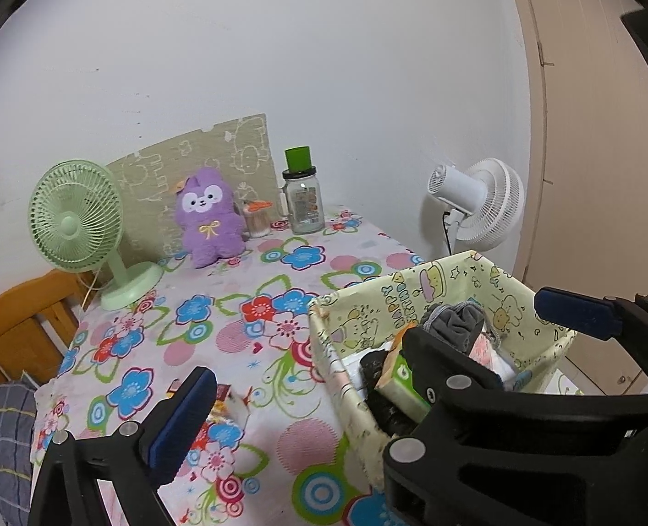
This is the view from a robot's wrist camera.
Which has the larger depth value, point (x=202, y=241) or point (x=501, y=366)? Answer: My answer is point (x=202, y=241).
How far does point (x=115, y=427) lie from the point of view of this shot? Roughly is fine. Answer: Maybe 232 millimetres.
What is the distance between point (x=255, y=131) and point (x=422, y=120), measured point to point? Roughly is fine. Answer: They're about 485 millimetres apart.
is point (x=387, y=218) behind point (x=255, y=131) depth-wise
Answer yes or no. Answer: yes
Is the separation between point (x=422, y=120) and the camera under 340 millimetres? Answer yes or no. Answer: no
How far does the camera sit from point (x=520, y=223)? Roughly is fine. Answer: Roughly 1046 millimetres from the viewpoint.
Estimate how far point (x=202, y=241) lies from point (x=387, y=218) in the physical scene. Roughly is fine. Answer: My estimate is 545 millimetres.
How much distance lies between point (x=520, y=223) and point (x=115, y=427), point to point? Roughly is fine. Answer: That's roughly 1460 millimetres.
